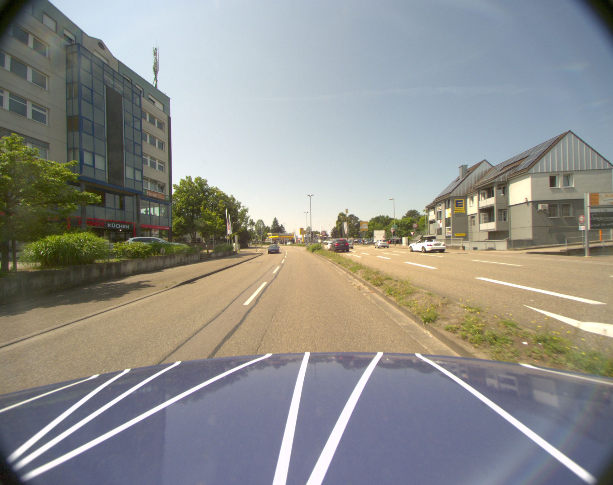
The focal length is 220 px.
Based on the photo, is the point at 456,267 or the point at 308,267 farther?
the point at 308,267

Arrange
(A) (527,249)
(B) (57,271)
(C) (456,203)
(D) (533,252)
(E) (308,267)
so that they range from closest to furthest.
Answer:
1. (B) (57,271)
2. (E) (308,267)
3. (D) (533,252)
4. (A) (527,249)
5. (C) (456,203)

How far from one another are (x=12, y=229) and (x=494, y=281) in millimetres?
16422

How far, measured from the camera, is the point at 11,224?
260 inches

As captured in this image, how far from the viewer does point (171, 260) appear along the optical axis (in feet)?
50.5

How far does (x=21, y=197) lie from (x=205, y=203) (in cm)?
5720

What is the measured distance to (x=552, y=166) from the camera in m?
23.0

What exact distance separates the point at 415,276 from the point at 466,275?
196cm

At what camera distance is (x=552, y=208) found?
25.2 metres

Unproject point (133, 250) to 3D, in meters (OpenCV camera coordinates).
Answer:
(-9.63, 0.31, 11.92)

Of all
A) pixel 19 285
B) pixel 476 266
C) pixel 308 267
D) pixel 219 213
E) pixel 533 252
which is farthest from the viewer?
pixel 219 213

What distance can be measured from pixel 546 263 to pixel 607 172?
23718 millimetres

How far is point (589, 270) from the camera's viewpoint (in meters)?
8.44

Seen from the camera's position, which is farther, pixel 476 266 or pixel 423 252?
pixel 423 252

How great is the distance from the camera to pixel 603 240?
21673 mm

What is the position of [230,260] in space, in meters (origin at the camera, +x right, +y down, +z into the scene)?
(-7.40, 1.49, 20.70)

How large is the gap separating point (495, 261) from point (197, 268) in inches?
732

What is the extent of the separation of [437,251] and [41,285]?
23.3m

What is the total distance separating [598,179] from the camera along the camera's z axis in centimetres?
2245

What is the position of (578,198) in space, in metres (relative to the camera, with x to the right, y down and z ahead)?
(28.46, -4.83, 22.63)

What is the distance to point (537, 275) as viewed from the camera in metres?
7.81

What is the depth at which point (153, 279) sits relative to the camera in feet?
35.4

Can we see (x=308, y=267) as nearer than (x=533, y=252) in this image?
Yes
